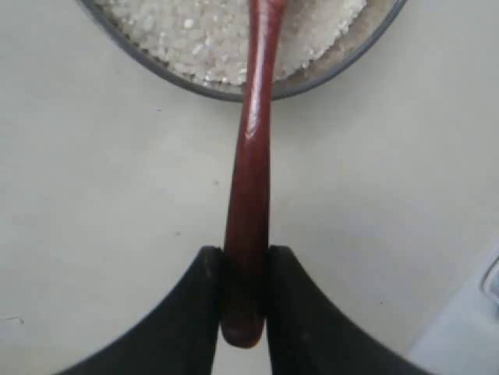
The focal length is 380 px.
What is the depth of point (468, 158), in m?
0.344
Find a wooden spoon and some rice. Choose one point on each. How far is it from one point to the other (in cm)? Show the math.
Wooden spoon: pixel (251, 180), depth ≈ 10.8 cm
Rice: pixel (196, 31), depth ≈ 12.5 cm
Difference across the image ≈ 5.1 cm
Depth difference = 12.5 − 10.8 = 1.7 cm
Straight-line distance = √(difference across the image² + depth difference²) = √(5.1² + 1.7²) = 5.4 cm
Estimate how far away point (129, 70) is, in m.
0.176
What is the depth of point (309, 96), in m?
0.232
